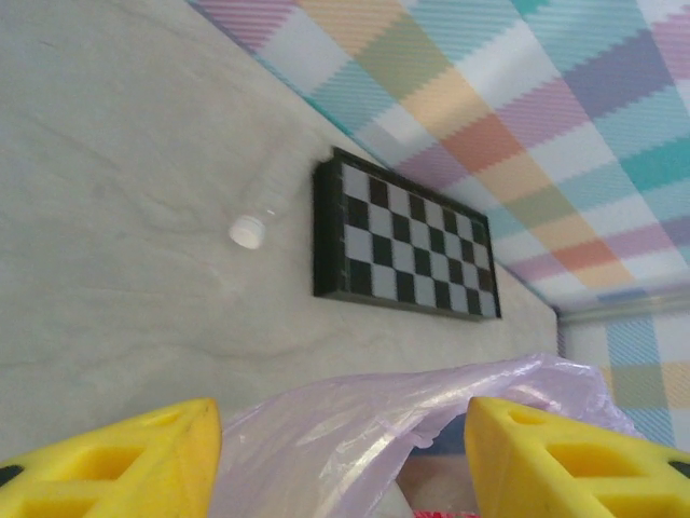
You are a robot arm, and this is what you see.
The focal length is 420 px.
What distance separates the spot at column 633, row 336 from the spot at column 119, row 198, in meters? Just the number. 0.975
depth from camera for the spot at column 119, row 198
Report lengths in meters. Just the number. 0.369
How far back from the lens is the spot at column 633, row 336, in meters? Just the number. 0.874
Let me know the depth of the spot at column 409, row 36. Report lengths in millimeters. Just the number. 483
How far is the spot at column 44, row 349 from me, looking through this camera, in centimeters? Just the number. 30.7
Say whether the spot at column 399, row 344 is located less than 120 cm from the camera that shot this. yes
